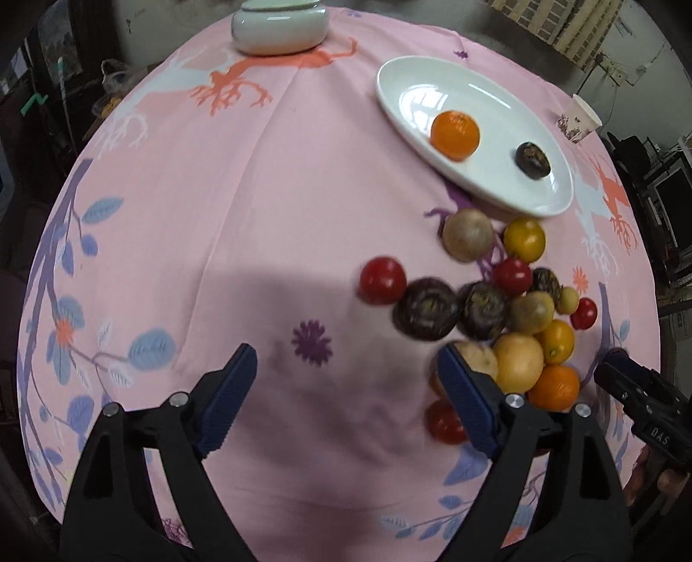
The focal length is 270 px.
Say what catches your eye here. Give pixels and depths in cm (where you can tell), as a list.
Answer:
- white oval plate (432, 73): 25.7 cm
- dark purple fruit (533, 159): 21.6 cm
- white lidded jar (279, 26)

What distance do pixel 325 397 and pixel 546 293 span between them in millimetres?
172

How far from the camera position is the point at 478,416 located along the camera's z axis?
0.07 meters

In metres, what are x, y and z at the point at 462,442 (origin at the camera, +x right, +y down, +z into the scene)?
(0.074, 0.107, 0.134)

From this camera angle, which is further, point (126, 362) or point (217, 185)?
point (217, 185)

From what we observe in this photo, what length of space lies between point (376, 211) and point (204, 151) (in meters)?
0.15

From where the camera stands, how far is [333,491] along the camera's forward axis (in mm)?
126

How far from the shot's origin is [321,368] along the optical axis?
5.99 inches

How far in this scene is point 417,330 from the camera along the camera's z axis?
6.13 inches

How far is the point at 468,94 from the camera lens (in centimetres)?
26.7

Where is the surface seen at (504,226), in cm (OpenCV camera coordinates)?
(14.4, -4.4, 20.8)

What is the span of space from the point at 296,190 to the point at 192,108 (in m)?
0.16

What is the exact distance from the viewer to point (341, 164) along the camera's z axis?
20.2 centimetres

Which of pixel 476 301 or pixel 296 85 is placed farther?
pixel 296 85

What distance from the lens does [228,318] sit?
152mm

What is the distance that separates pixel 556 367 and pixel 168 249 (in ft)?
0.97

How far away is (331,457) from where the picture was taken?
0.442ft

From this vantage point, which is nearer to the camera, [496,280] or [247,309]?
[247,309]
